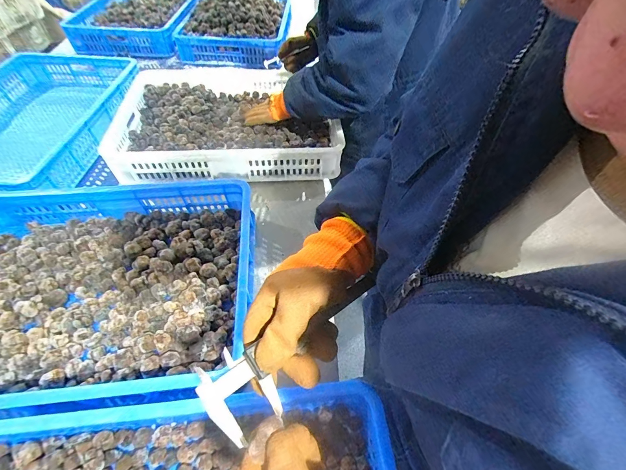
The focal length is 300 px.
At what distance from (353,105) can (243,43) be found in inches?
28.22

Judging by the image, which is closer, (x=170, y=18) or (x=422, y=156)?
(x=422, y=156)

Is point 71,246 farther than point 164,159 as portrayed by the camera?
No

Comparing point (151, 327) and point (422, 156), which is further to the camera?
point (151, 327)

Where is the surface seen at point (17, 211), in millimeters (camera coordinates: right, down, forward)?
(-638, -51, 646)

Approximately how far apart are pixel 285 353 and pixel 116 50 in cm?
140.4

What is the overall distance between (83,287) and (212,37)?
95.8cm

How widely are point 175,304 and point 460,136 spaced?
523mm

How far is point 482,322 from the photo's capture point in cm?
13.2

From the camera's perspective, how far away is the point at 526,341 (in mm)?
113

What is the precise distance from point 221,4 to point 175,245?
965 millimetres

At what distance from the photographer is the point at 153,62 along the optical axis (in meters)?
1.153

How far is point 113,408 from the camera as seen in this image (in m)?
0.393

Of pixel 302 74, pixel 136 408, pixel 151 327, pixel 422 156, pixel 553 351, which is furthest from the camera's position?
pixel 302 74

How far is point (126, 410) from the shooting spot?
1.288 feet

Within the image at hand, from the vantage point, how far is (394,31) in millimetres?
553

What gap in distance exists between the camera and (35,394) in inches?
15.87

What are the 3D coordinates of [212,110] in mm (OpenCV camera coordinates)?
(-303, -374, 903)

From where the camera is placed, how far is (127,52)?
44.18 inches

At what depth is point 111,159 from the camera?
0.698 metres

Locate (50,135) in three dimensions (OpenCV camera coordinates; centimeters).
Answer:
(-77.7, -29.5, 88.8)

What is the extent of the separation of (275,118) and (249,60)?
490 mm

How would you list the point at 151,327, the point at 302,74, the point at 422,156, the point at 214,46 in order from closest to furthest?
1. the point at 422,156
2. the point at 151,327
3. the point at 302,74
4. the point at 214,46
